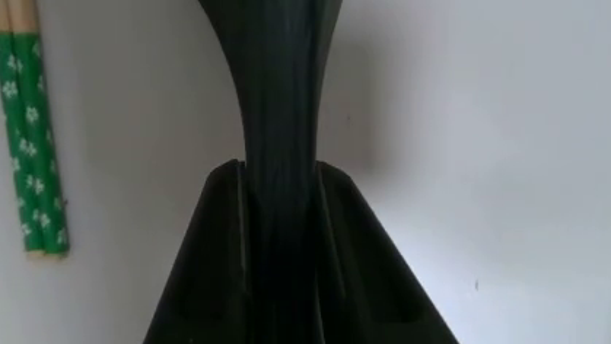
From the viewpoint of this photo, the surface at (152, 110) is 160 millimeters away.
Relative to the camera, the surface at (37, 150) sits at a depth of 153 millimeters.
The distance from the camera to the surface at (104, 108) comes out to 158 millimeters.
From the viewpoint of this photo, the surface at (72, 59) is 152 millimeters away.
The distance between the lens and the surface at (70, 120) is 157 millimeters.
The camera sees the surface at (61, 99) at a depth of 155 millimeters.
Seen from the camera, the surface at (134, 150) lies at a depth of 163 millimeters.
